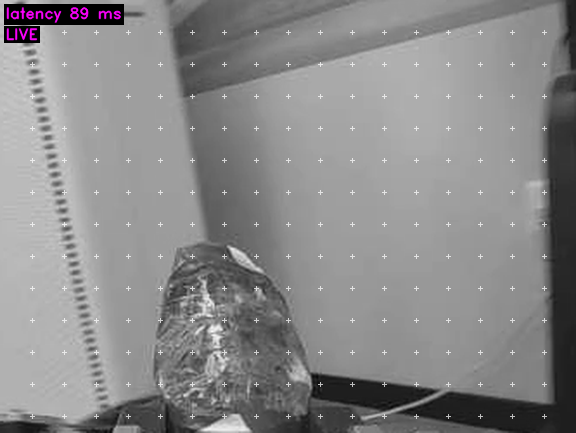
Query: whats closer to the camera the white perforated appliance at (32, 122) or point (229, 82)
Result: white perforated appliance at (32, 122)
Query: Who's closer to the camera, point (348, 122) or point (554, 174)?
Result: point (554, 174)
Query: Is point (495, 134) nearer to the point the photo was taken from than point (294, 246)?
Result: yes
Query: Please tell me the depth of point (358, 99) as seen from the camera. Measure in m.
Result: 1.27
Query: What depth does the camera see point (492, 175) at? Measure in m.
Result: 1.16
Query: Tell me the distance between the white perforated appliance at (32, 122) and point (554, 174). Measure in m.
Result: 0.72
